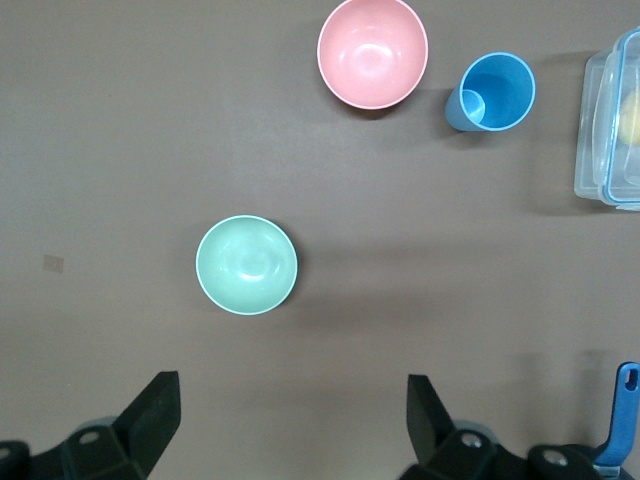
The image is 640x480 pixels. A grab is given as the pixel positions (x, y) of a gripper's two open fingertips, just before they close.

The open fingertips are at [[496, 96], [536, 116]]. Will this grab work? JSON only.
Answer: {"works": true}

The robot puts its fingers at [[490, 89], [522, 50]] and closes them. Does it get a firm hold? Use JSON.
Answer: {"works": true}

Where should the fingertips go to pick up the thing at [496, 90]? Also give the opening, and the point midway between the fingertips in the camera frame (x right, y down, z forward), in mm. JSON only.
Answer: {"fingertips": [[471, 59], [478, 137]], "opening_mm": 90, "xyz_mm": [180, -168, 453]}

